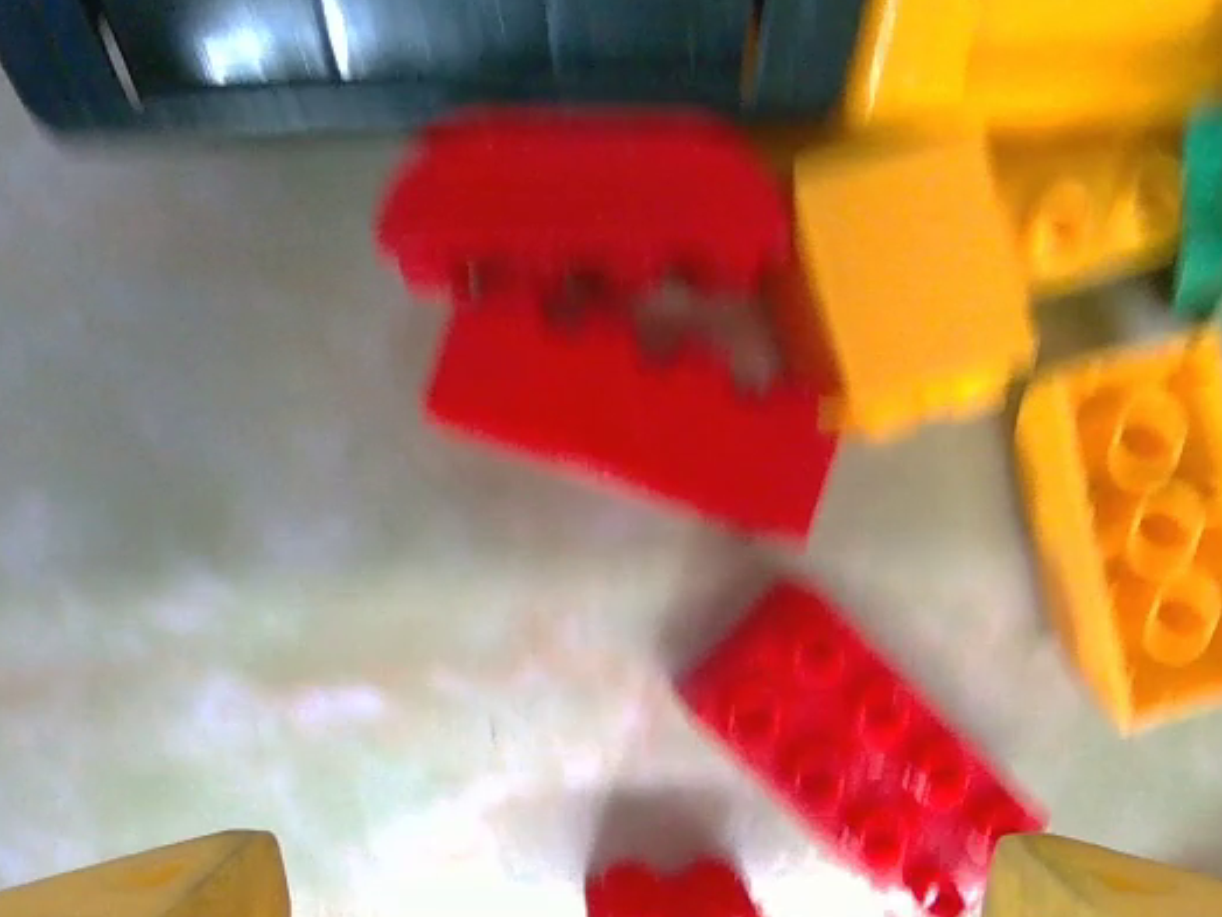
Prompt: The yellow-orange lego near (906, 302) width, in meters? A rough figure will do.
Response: 0.04 m

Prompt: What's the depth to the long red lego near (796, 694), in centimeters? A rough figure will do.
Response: 16 cm

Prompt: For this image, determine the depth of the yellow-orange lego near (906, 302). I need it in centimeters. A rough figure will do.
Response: 14 cm

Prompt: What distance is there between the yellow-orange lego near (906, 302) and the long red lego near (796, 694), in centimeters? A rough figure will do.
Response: 7 cm

